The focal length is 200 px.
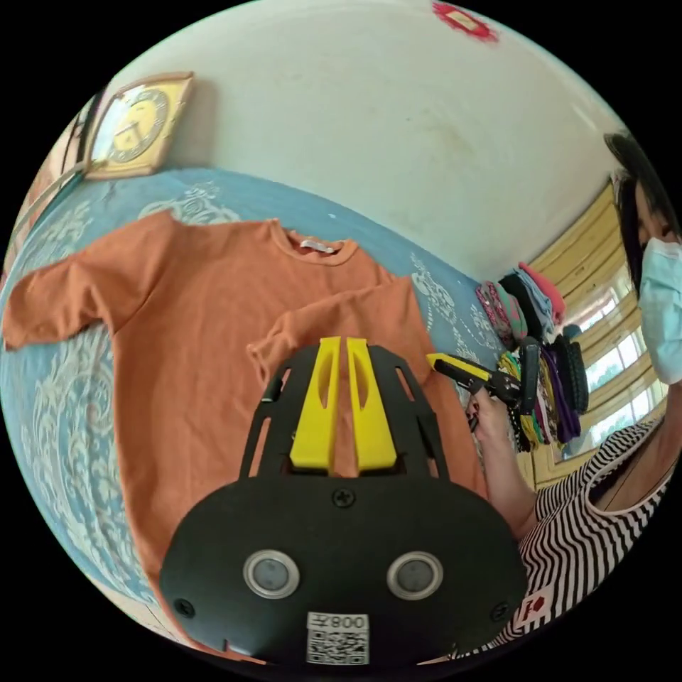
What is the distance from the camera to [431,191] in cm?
93.4

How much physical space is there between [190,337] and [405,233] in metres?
1.369

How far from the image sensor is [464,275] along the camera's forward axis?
1.553m

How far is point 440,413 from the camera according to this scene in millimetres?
520

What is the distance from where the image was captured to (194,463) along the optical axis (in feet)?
0.746

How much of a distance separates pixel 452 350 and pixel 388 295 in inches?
14.49

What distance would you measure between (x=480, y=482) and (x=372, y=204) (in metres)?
1.405

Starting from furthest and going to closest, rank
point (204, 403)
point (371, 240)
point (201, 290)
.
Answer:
point (371, 240), point (201, 290), point (204, 403)

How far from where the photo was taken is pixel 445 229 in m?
1.181

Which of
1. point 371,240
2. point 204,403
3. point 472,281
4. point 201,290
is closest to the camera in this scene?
point 204,403

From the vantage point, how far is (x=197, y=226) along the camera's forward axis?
1.305ft

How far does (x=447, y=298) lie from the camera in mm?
1033

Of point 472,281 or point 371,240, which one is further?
point 472,281

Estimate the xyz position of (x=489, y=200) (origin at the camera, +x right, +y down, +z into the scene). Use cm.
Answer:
(104.1, -104.3, 95.4)

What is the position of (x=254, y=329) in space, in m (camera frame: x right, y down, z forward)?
(-0.185, -0.037, 0.396)

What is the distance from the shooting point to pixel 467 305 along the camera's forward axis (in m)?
1.188

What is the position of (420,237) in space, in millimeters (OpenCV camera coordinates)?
(551, -781, 1237)

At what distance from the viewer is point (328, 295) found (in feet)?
1.787

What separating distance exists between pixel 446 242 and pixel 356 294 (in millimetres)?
1220

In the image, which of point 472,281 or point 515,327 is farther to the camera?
point 472,281

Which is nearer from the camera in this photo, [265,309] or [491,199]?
[265,309]

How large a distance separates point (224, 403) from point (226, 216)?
1.958ft

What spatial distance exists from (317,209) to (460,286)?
1141mm
